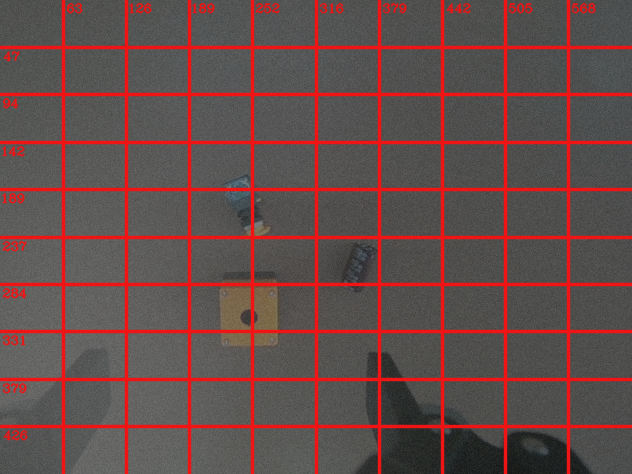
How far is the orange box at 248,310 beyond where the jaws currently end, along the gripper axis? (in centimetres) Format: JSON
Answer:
{"result_cm": 38.6}
